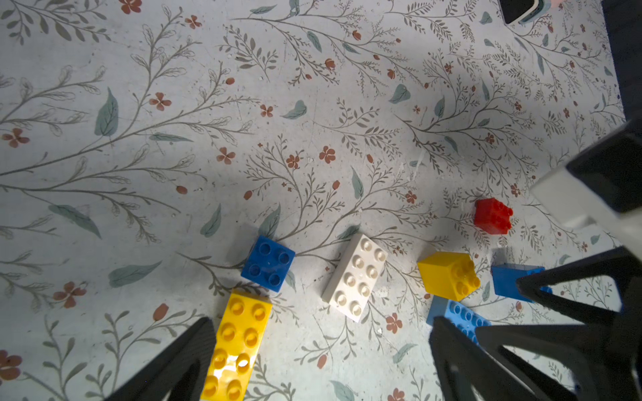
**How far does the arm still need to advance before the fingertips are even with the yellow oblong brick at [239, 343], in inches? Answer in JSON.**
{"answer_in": 1.5}

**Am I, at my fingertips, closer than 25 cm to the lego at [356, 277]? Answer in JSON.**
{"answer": true}

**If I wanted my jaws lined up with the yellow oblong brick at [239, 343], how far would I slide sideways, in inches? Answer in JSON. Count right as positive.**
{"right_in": -2.3}

